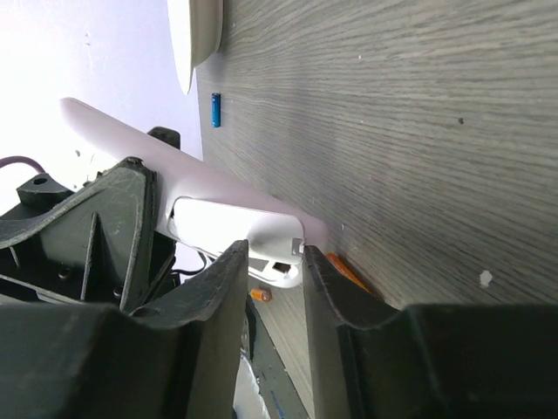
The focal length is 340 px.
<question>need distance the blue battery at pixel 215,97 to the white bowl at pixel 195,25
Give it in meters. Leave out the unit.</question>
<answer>0.099</answer>
